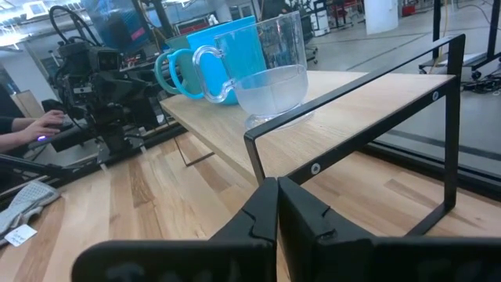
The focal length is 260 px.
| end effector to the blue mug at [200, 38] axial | 0.23 m |
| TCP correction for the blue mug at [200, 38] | 0.07 m left and 0.06 m up |
